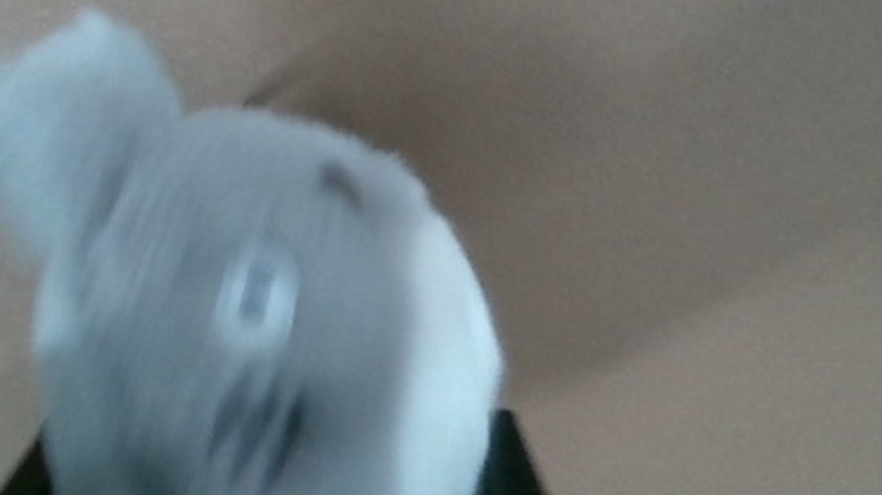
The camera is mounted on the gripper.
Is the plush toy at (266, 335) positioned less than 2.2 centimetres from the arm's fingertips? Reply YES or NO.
NO

